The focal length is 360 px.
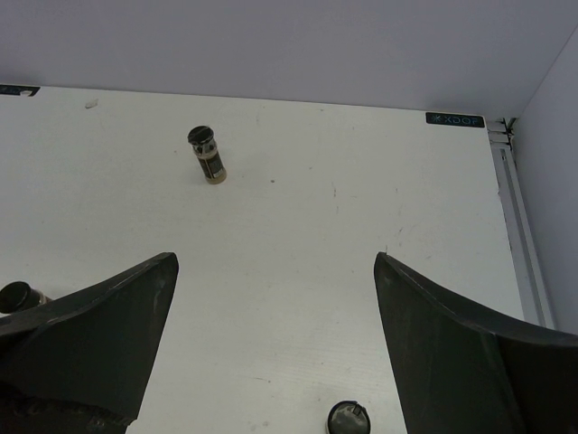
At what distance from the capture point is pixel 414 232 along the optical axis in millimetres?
562

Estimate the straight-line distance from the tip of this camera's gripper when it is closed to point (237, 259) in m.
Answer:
0.412

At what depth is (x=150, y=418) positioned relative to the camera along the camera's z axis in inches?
17.25

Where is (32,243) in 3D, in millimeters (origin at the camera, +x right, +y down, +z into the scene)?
(-432, 35, 587)

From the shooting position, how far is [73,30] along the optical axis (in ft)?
2.245

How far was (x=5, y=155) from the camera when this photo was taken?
704mm

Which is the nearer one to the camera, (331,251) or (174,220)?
(331,251)

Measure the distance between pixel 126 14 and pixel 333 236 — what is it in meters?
0.549

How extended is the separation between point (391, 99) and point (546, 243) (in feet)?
1.234

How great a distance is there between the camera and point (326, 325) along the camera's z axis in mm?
490

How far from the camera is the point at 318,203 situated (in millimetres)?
600

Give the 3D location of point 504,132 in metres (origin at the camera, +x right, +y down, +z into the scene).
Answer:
(0.430, -0.180, 0.700)

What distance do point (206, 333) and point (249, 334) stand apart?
6.1cm

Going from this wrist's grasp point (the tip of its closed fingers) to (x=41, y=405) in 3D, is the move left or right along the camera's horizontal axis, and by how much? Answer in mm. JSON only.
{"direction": "left", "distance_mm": 44}

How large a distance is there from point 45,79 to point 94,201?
1.316 feet

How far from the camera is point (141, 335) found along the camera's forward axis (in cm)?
11.6

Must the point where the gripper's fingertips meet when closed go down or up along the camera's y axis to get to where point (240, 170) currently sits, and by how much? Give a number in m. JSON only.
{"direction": "up", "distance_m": 0.112}

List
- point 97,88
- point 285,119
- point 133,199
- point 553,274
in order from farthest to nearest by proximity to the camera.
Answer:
point 97,88, point 285,119, point 133,199, point 553,274

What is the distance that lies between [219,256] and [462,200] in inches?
16.21

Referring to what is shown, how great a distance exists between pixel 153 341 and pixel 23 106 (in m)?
0.908

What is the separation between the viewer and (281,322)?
1.625 ft

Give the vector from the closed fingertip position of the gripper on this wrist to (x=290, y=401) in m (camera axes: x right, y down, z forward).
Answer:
(0.008, 0.208, 0.291)

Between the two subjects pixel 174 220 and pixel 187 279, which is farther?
pixel 174 220

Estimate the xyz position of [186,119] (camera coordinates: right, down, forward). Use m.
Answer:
(-0.213, -0.213, 0.730)

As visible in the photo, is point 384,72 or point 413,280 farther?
point 384,72

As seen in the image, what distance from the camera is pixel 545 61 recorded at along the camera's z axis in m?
0.591

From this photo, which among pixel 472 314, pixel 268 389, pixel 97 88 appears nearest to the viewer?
pixel 472 314
